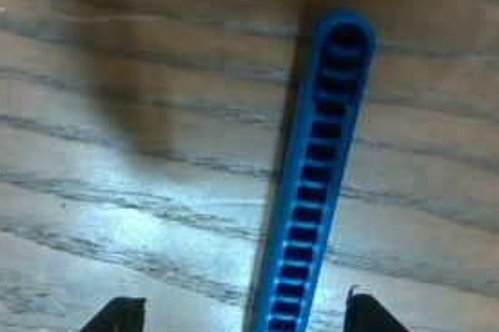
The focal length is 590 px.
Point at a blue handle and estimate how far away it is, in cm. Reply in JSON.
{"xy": [327, 95], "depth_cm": 11.2}
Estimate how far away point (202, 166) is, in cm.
12.2
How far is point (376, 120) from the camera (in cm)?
11.8
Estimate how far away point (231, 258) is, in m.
0.129
